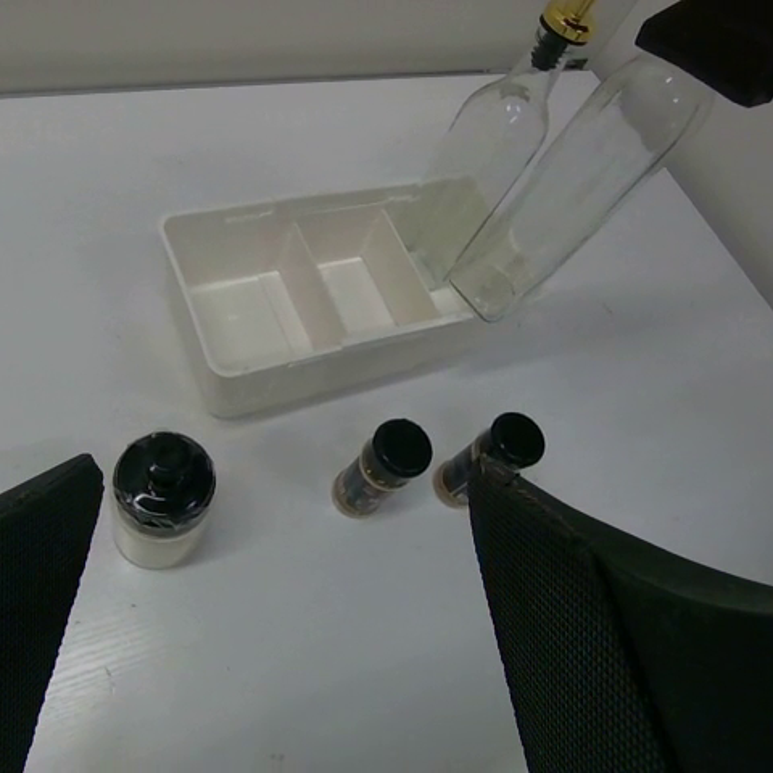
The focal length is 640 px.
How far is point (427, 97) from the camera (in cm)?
75.7
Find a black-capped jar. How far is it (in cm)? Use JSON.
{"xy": [393, 458], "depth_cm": 40.5}
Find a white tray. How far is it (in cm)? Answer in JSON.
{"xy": [303, 301], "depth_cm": 54.7}
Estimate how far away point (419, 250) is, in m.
0.617
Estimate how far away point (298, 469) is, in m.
0.499
